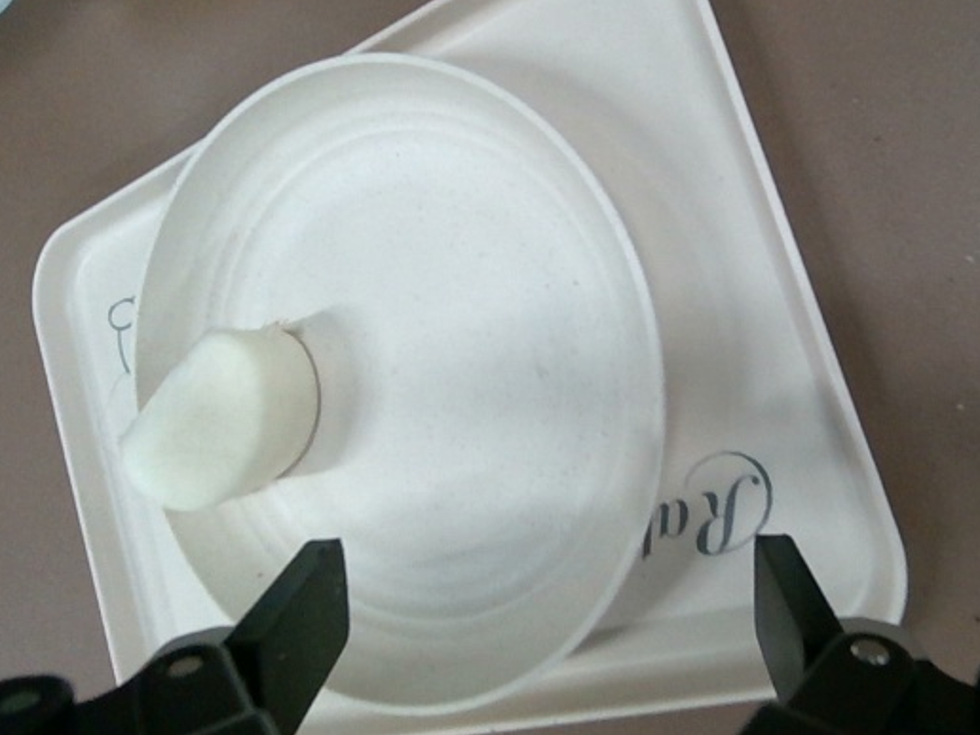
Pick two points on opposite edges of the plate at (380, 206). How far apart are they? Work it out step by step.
Physical size ≈ 20.0 cm
Opposite edges: (319, 62), (486, 702)
Size in the image = √((486 − 319)² + (702 − 62)²) = 661 px
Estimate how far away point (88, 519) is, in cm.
30.3
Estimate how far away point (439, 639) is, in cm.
24.2
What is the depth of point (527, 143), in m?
0.226
